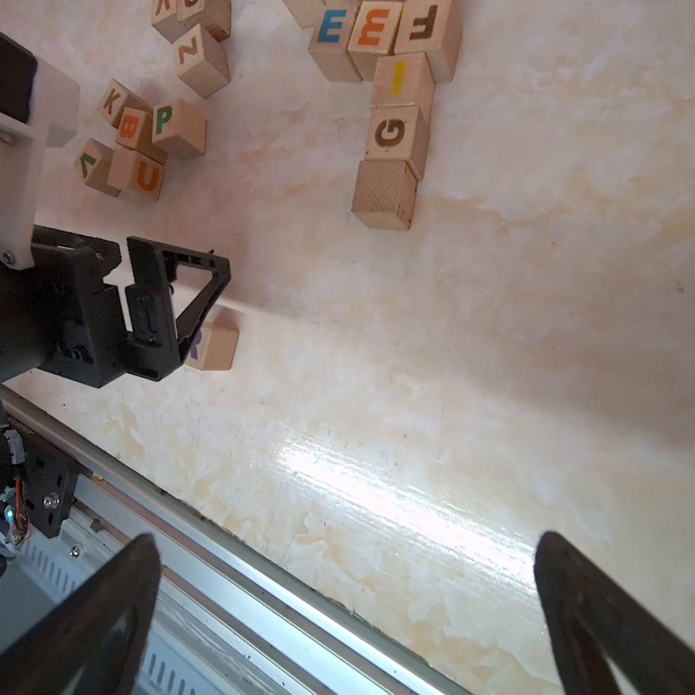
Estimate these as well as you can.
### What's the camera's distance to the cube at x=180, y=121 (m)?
0.309 m

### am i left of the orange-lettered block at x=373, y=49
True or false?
true

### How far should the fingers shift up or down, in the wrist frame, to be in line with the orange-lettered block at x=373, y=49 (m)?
up 0.129 m

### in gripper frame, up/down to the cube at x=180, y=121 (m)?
up 0.093 m

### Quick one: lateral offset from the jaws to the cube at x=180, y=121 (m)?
left 0.131 m

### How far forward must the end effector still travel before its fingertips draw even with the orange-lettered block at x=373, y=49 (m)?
0.223 m

